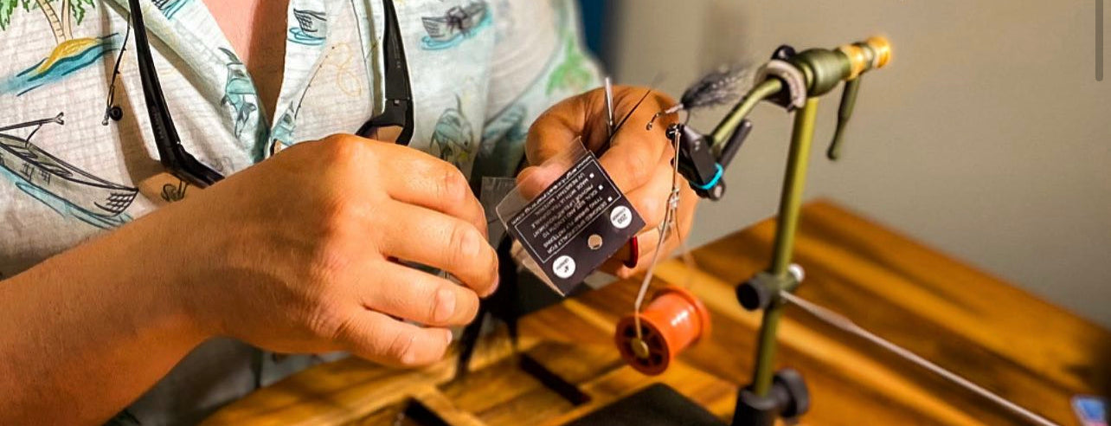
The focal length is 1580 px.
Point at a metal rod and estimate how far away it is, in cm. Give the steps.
Position in the image: (786, 239)
Endpoints: (759, 395), (808, 99)
Size in pixels = sqrt((808 - 759)**2 + (395 - 99)**2) = 300 px
Real size ~ 13.3 cm
Distance = focal length * real size / size in pixels = 1580 * 13.3 / 300 = 70.0 cm
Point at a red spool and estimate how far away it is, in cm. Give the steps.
Position in the image: (662, 329)
Endpoints: (625, 359), (700, 300)
Size in pixels = sqrt((700 - 625)**2 + (359 - 300)**2) = 95 px
Real size ~ 4.3 cm
Distance = focal length * real size / size in pixels = 1580 * 4.3 / 95 = 71.5 cm
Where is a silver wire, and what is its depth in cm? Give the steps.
Position in the image: (659, 242)
Endpoints: (637, 336), (677, 132)
Size in pixels = sqrt((677 - 637)**2 + (336 - 132)**2) = 208 px
Real size ~ 8.7 cm
Distance = focal length * real size / size in pixels = 1580 * 8.7 / 208 = 66.1 cm
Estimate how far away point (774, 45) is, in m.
0.634
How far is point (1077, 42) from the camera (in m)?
0.632
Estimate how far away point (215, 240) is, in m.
0.602
